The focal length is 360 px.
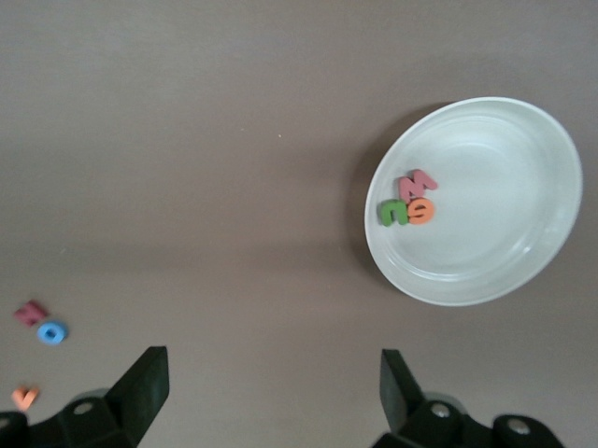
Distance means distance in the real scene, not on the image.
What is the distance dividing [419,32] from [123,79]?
25.2 cm

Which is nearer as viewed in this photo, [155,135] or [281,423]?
[155,135]

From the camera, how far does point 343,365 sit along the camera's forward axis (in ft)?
1.36

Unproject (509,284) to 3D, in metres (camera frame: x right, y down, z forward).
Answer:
(0.210, 0.059, 0.362)

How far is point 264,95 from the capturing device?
31.2 centimetres

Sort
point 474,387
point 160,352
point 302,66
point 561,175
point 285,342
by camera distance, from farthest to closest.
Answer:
point 474,387 > point 285,342 > point 561,175 > point 302,66 > point 160,352

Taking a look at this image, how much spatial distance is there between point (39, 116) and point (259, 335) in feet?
0.96

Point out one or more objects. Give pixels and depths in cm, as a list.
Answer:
- beige plate (505, 271): 36.5 cm
- red letter (30, 312): 36.7 cm
- bare worktop (187, 140): 32.2 cm

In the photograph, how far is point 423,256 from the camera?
1.193 feet

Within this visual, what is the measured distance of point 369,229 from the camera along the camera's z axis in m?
0.34

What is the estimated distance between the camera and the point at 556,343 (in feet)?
1.36

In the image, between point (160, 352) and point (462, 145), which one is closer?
point (160, 352)

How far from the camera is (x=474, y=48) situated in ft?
1.00

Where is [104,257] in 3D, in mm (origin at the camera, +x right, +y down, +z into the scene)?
(-196, 32, 357)

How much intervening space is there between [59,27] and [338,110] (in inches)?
9.35

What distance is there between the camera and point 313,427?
44.4 cm

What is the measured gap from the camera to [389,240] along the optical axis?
0.35 meters

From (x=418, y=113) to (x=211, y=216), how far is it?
0.697 ft
